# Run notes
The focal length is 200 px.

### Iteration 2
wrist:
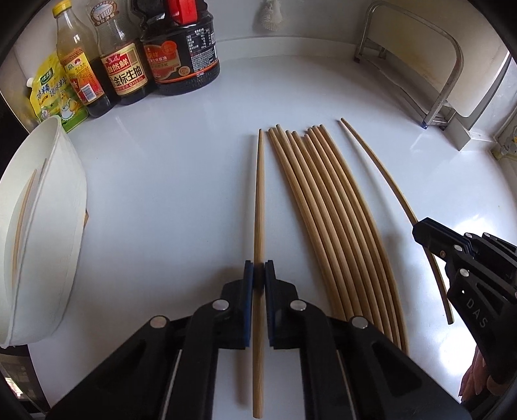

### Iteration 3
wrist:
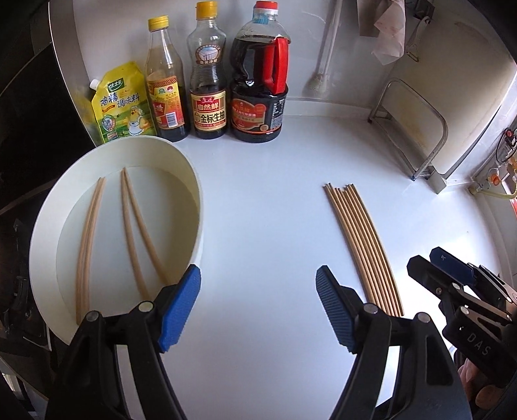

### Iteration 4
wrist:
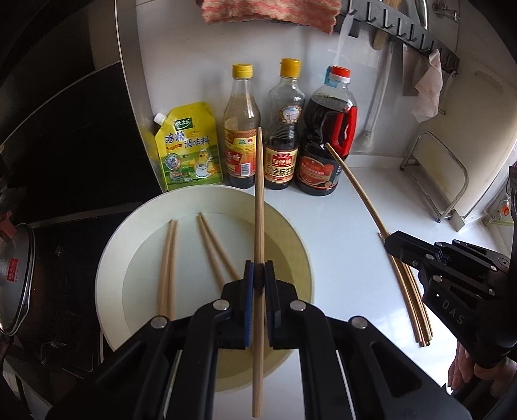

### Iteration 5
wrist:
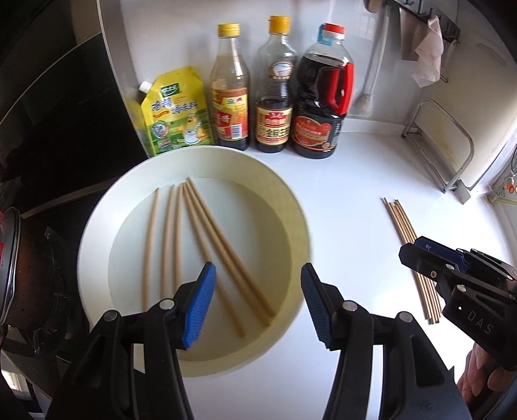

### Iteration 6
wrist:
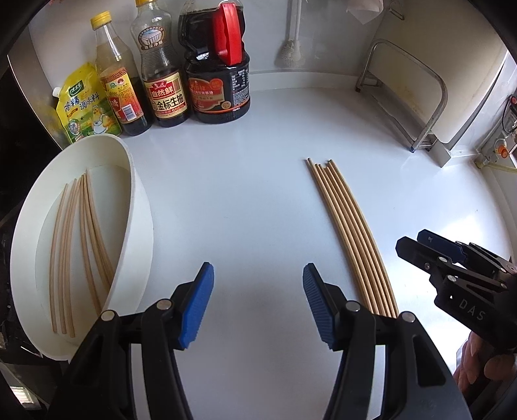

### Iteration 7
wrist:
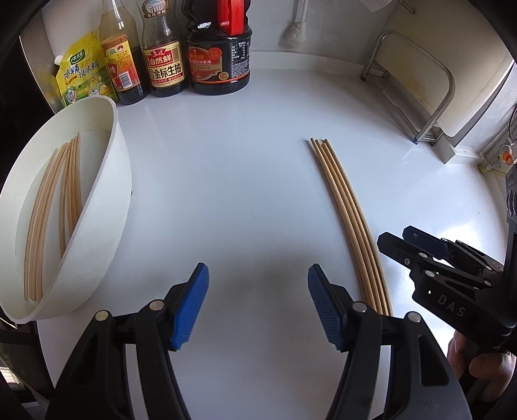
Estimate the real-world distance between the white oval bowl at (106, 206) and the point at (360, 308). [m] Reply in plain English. Measured point to point, the white oval bowl at (106, 206) and the point at (360, 308) are 0.179 m apart.
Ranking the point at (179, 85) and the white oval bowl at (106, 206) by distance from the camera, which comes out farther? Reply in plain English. When the point at (179, 85) and the white oval bowl at (106, 206) are compared by camera distance, the farther is the point at (179, 85).
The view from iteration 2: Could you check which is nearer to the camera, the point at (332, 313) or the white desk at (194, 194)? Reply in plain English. Weighing the point at (332, 313) against the white desk at (194, 194) for camera distance, the nearer is the point at (332, 313).
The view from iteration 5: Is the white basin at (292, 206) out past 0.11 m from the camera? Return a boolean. True
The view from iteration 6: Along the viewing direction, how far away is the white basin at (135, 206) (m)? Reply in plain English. Along the camera's viewing axis, the white basin at (135, 206) is 0.146 m out.
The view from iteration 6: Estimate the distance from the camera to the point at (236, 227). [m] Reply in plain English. As far as I can tell, the point at (236, 227) is 0.223 m from the camera.
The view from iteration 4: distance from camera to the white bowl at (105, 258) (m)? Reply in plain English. Seen from the camera, the white bowl at (105, 258) lies at a depth of 0.218 m.
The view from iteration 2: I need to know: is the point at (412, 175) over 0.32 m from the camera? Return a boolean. False
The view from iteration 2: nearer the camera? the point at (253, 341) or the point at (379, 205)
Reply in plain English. The nearer to the camera, of the point at (253, 341) and the point at (379, 205), is the point at (253, 341).
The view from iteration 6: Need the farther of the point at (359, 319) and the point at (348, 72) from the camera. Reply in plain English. For the point at (359, 319) versus the point at (348, 72), the deeper object is the point at (348, 72).
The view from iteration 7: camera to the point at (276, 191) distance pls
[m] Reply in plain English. The point at (276, 191) is at a depth of 0.207 m.
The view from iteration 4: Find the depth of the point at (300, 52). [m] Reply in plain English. The distance from the camera to the point at (300, 52) comes out to 0.275 m.
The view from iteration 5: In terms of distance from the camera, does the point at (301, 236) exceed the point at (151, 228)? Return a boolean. False
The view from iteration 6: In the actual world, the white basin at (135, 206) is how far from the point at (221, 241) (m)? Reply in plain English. The vector from the white basin at (135, 206) to the point at (221, 241) has a length of 0.101 m.
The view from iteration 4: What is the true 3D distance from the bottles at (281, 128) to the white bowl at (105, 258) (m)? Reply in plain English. As the crow flies, the bottles at (281, 128) to the white bowl at (105, 258) is 0.343 m.
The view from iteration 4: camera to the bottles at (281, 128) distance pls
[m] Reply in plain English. The distance from the camera to the bottles at (281, 128) is 0.316 m.
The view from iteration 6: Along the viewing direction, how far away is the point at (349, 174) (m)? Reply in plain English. From where the picture was taken, the point at (349, 174) is about 0.263 m away.
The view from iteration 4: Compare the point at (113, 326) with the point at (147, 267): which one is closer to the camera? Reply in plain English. Out of the point at (113, 326) and the point at (147, 267), closest to the camera is the point at (113, 326).
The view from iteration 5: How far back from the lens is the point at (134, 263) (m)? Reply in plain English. The point at (134, 263) lies at roughly 0.228 m from the camera.
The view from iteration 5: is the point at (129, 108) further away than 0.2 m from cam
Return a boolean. True
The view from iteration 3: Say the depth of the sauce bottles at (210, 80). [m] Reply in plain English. The z-distance from the camera to the sauce bottles at (210, 80) is 0.263 m.
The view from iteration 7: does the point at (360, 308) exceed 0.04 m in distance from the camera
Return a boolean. True
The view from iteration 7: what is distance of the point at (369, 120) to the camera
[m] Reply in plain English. The depth at the point at (369, 120) is 0.284 m.
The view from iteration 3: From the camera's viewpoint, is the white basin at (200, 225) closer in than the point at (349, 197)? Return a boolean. True
